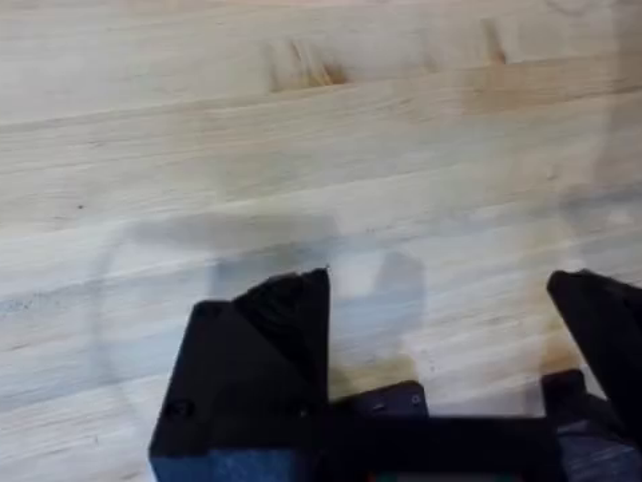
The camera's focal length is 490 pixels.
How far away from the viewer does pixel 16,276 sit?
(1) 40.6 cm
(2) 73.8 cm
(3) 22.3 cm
(1)

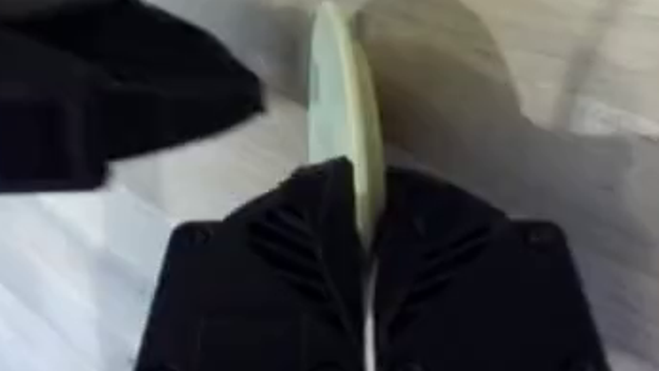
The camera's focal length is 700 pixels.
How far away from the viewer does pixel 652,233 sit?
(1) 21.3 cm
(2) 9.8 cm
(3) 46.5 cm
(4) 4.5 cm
(1)

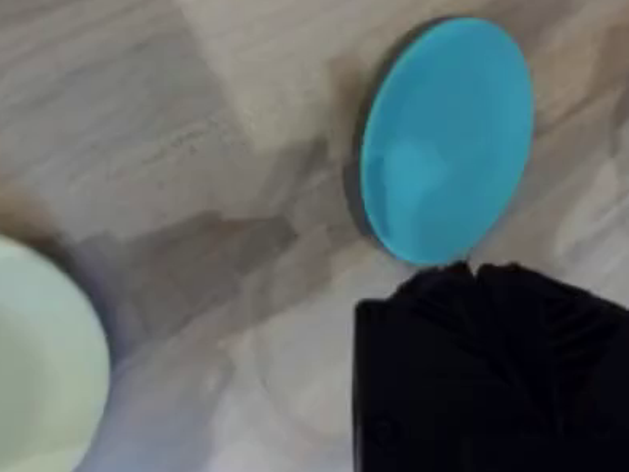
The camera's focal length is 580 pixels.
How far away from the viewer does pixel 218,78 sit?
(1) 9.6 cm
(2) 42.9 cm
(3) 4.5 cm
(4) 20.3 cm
(4)

